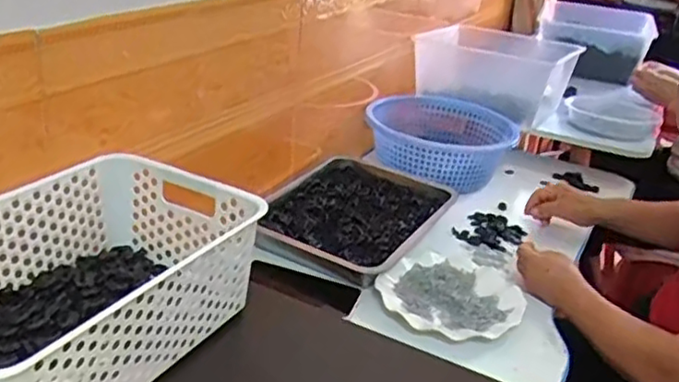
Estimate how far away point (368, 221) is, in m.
1.022
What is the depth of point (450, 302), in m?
0.882
